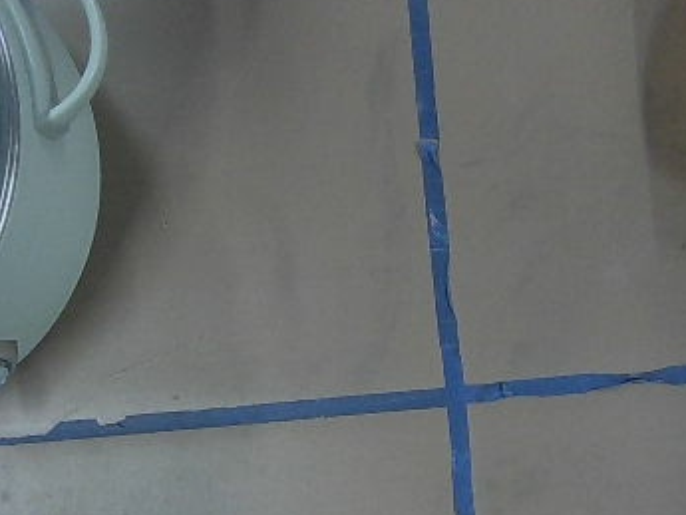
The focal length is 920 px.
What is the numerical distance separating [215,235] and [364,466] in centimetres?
14.5

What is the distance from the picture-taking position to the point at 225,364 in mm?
480

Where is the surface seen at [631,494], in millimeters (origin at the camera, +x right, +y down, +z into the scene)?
(149, 122, 475)

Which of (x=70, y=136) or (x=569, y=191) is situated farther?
(x=569, y=191)

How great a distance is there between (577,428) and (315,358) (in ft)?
0.462

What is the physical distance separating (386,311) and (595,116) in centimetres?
14.7

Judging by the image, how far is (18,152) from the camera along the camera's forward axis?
1.190 ft

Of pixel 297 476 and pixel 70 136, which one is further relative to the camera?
pixel 297 476

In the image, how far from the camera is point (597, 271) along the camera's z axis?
484mm

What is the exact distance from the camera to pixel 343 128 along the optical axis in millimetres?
490

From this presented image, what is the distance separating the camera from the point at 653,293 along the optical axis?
1.585ft

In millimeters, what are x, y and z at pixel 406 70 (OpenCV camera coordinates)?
(33, -97, 492)

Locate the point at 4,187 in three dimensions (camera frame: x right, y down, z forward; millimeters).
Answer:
(-134, -28, 361)

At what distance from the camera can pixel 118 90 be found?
491mm

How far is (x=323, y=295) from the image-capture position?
0.483 meters

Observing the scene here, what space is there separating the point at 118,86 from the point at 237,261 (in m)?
0.113

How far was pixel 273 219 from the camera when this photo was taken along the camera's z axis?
19.14 inches

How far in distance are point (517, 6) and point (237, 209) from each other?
0.590ft

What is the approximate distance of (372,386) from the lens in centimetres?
48.0

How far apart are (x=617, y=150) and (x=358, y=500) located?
226 mm
